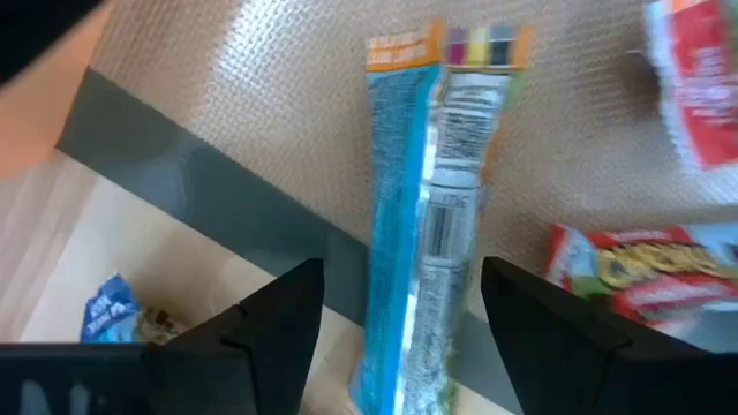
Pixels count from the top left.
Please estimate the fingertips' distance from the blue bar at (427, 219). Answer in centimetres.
2.2 centimetres in a straight line.
